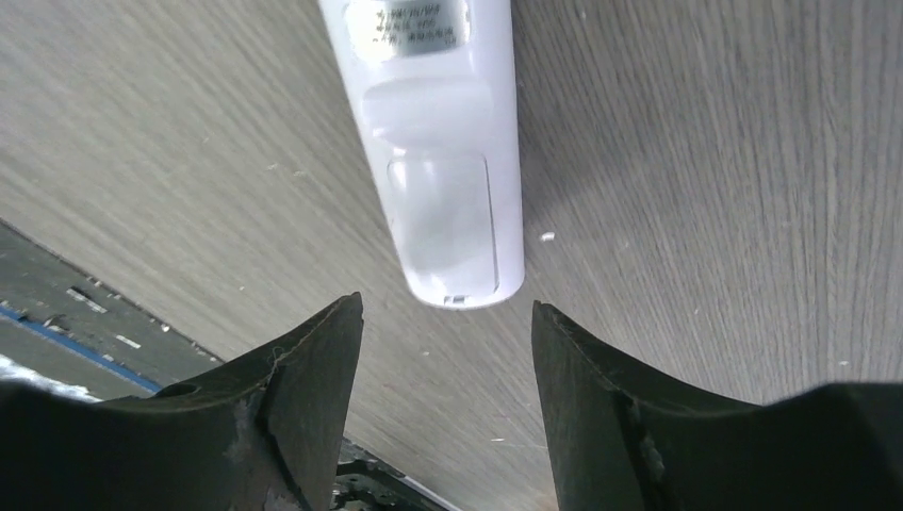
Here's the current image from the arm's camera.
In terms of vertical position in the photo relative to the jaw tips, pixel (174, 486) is further down.
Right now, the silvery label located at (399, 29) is 8.3 centimetres from the gripper tips.
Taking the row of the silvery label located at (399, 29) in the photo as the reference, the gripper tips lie below it.
